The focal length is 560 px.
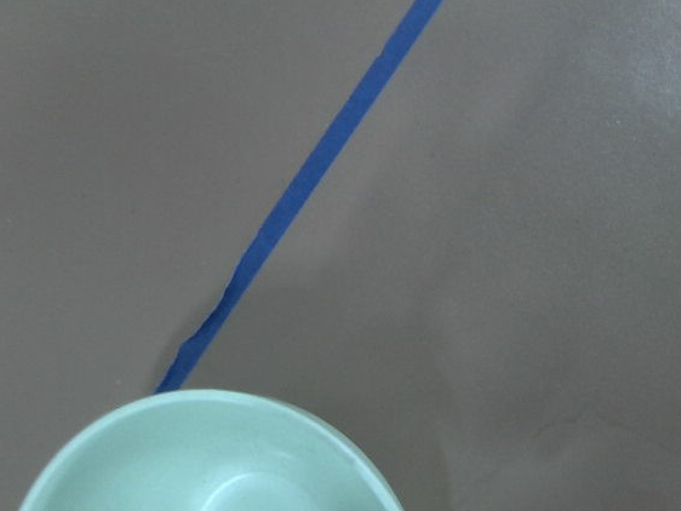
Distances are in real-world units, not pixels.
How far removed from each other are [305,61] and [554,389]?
0.165m

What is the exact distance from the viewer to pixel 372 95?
0.753 feet

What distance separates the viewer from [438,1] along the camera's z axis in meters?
0.227

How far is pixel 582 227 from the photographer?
210 mm

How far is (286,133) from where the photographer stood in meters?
0.235

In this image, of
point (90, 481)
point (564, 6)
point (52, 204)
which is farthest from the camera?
point (52, 204)

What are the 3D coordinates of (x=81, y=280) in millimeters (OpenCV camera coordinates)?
(-113, 11, 248)

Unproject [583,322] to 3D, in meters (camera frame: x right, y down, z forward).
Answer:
(0.091, 0.025, 0.208)

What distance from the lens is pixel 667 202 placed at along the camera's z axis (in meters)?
0.205

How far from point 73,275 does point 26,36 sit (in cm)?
11.6

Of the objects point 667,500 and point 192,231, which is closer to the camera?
point 667,500

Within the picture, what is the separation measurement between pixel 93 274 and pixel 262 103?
0.342 ft

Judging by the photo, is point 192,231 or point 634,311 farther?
point 192,231

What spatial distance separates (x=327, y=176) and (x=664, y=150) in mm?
130

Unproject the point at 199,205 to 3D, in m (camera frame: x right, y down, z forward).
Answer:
(-0.060, -0.021, 0.240)

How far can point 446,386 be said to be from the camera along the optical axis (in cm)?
21.5

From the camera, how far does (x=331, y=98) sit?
9.15 inches

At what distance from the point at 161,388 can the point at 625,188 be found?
202 mm

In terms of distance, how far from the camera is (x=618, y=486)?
0.661ft

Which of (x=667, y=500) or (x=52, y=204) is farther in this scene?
(x=52, y=204)

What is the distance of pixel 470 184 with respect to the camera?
21.9 centimetres

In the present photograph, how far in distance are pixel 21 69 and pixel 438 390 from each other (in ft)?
0.777

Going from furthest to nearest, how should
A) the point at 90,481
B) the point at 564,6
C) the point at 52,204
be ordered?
1. the point at 52,204
2. the point at 564,6
3. the point at 90,481
